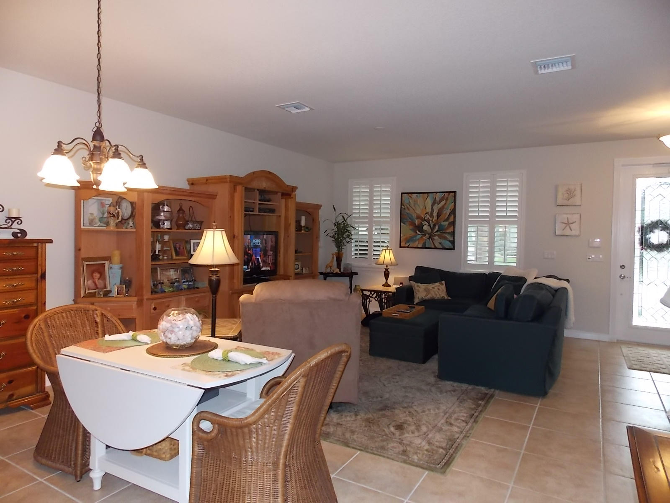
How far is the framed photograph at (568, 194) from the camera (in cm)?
635.8
